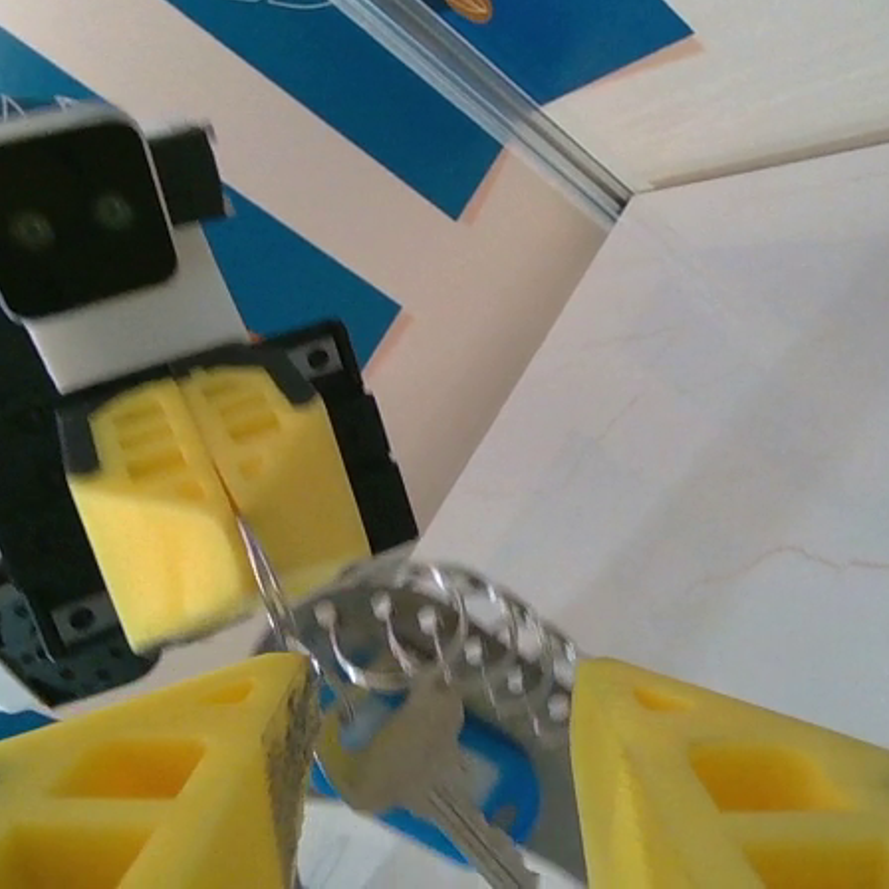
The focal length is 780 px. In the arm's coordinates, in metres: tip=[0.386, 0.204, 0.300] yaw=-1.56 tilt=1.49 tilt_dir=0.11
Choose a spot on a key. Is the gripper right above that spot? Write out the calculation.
Key: pixel (397, 755)
Where the gripper would land: right of the image
Error right in the image ≈ -0.038 m
Error up in the image ≈ 0.019 m
Image right, in the arm's axes = (cos(yaw), sin(yaw)) = (cos(-1.56), sin(-1.56)) = (0.011, -1.000)
Image up, in the arm's axes = (-sin(yaw), cos(yaw)) = (1.000, 0.011)
Move = error right × image right + error up × image up = -0.038 × (0.011, -1.000) + 0.019 × (1.000, 0.011) = (0.019, 0.038) m
New position = tip + move = (0.386, 0.204) + (0.019, 0.038) = (0.405, 0.242) m
Length of the move = √(0.019² + 0.038²) = 0.042 m
Lined up (within 0.02 m)? 0.042 ≥ 0.02, so no
